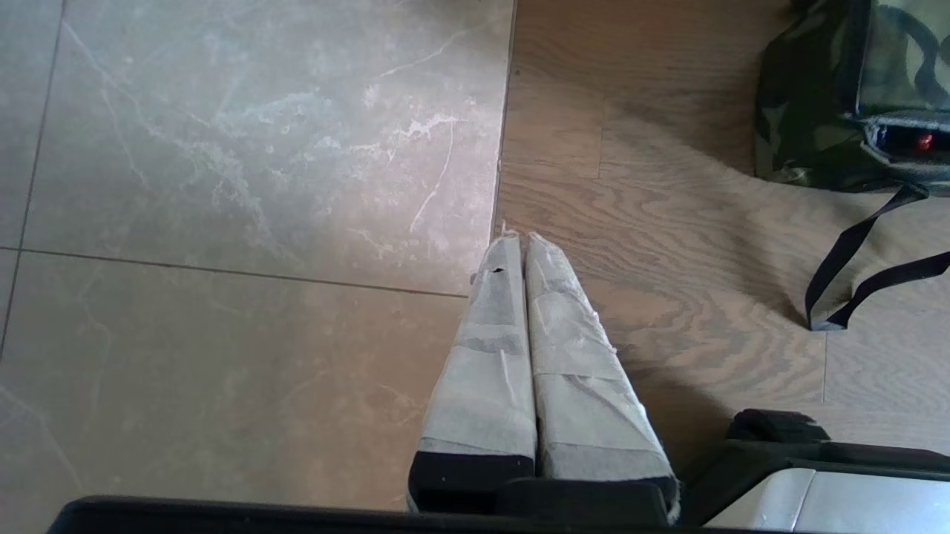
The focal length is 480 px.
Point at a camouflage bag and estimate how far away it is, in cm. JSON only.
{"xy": [852, 101], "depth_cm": 46.1}
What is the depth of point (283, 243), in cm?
62.0
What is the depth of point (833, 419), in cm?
60.2
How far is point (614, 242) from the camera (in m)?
0.62
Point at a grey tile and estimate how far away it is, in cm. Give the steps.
Pixel: (272, 136)
Endpoints: (50, 102), (498, 148)
Span in pixels = √((498 − 50)² + (148 − 102)²) = 450 px
Real span ≈ 60.3 cm
Distance = focal length × real span / span in pixels = 480 × 60.3 / 450 = 64.3 cm
